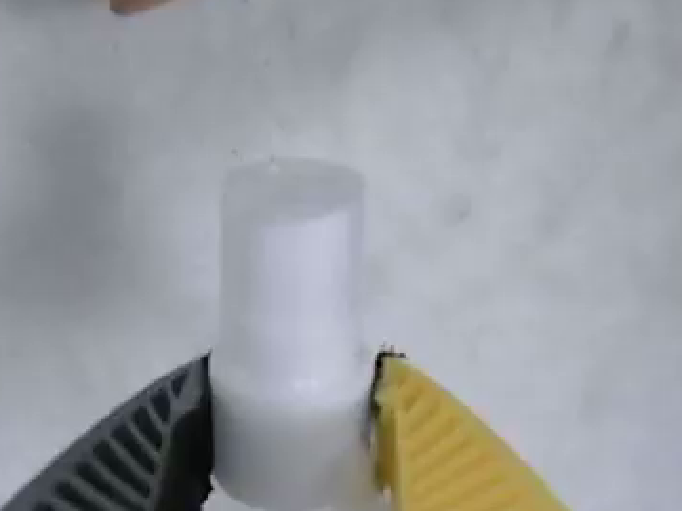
Looking through the camera, pixel 467,187 is about 17.5 centimeters away.
Measured from the camera, the closer of pixel 317,395 and pixel 50,20 is pixel 317,395.
The straight-line distance between pixel 387,132 and pixel 454,166 is 1.5 centimeters.
Seen from the camera, pixel 454,166 lies at a depth of 17.4 centimeters.
From the lens, pixel 475,273 is about 18.2 centimeters away.
